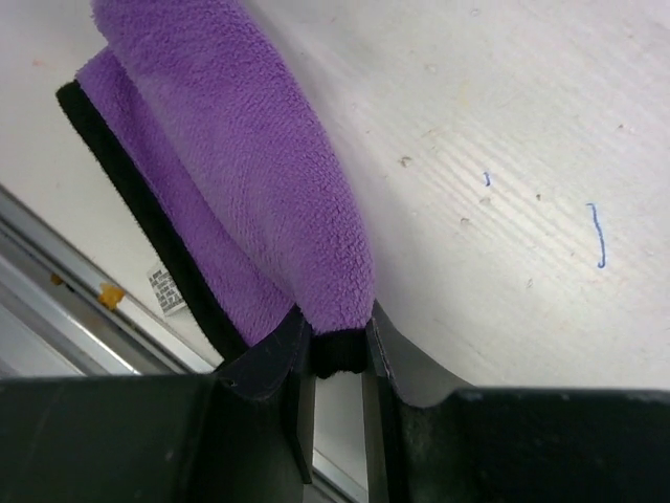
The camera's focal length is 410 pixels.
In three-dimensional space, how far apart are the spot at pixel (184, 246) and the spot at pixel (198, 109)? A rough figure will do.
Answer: 5 cm
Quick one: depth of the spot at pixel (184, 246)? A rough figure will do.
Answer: 15 cm
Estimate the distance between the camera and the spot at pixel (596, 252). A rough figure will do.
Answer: 15 cm
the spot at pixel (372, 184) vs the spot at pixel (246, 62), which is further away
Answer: The spot at pixel (372, 184)
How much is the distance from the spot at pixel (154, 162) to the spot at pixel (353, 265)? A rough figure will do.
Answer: 9 cm
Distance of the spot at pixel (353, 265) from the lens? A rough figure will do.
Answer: 12 cm
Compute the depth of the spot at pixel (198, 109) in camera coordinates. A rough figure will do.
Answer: 14 cm
